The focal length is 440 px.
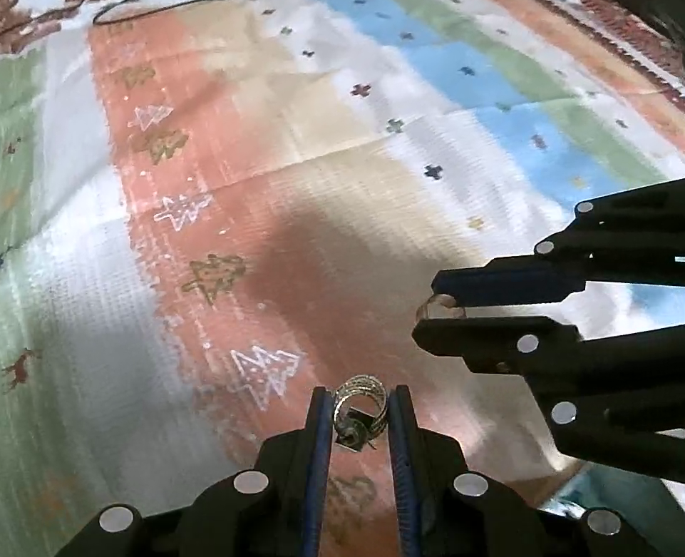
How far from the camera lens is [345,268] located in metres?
0.28

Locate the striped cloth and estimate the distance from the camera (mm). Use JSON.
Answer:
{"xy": [81, 268], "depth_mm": 257}

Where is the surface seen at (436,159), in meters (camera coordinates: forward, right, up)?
(0.350, 0.078, 0.100)

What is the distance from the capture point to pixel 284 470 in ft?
0.28

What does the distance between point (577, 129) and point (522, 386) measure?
0.33m

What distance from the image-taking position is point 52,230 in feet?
0.83

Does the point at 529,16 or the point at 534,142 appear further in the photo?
the point at 529,16

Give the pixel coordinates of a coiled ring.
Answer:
(363, 396)

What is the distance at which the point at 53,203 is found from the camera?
0.28 m

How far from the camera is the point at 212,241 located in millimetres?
279

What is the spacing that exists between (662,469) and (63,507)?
0.838ft

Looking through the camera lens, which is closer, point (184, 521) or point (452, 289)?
point (184, 521)

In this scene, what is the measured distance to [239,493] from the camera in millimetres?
73

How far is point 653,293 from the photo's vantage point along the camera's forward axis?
0.29 m

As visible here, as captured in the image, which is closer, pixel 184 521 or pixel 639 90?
pixel 184 521

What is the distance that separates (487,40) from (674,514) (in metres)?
0.59

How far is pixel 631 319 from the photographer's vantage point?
276mm

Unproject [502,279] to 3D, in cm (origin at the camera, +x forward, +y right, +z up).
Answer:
(15.8, 6.0, 0.0)

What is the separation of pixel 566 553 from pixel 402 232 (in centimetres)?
25.7
